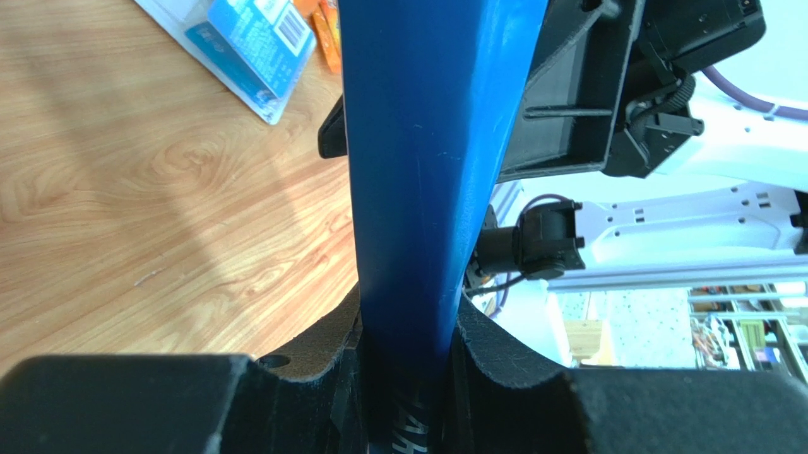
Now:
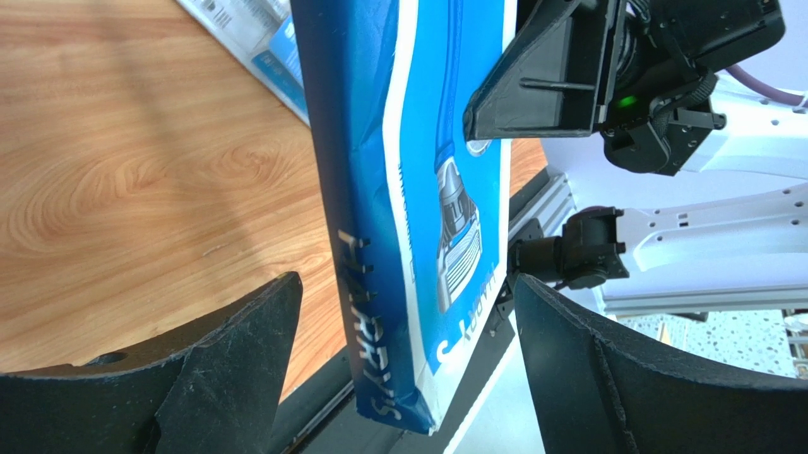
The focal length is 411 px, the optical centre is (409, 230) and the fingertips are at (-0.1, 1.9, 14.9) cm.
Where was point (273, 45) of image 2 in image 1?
[213, 15]
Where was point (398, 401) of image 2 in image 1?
out of view
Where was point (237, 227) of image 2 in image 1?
[176, 245]
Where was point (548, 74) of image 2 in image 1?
[555, 97]
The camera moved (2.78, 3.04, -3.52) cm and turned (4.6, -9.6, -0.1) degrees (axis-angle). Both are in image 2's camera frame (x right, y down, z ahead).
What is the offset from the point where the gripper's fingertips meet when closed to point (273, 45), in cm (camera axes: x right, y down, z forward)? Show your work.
Same point in image 1: (213, 15)
Lens distortion: small
Without the rotation = (213, 15) rotated by (-4.6, 9.6, 0.1) degrees = (298, 67)
Disparity in x = 298 - 273 = 25 px
Pixels from centre = 298 - 409 = -111 px
Depth = (focal length * move right - pixels from centre * move ahead) / disparity = (411 * 2.78 - (-111) * (-3.52)) / 25 = (1142.58 - 390.72) / 25 = 751.86 / 25 = 30.1 cm
Right of the camera ≈ -10.1 cm
Down from the camera ≈ -13.7 cm
From the fingertips = (right, down, depth) - fingertips = (-10.1, -13.7, 30.1) - (-0.1, 1.9, 14.9) = (-10.0, -15.6, 15.2) cm
Between the fingers? no
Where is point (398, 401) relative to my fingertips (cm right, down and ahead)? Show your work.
Same point in image 1: out of view, so can't triangulate
Depth ≈ 13.6 cm
Right of the camera = (x - centre x) * depth / focal length = (398 - 409) * 13.6 / 411 = -0.4 cm
Down from the camera = (y - centre y) * depth / focal length = (401 - 230) * 13.6 / 411 = 5.7 cm
From the fingertips = (right, down, depth) - fingertips = (-0.4, 5.7, 13.6) - (-0.1, 1.9, 14.9) = (-0.3, 3.8, -1.3) cm
Between the fingers? maybe
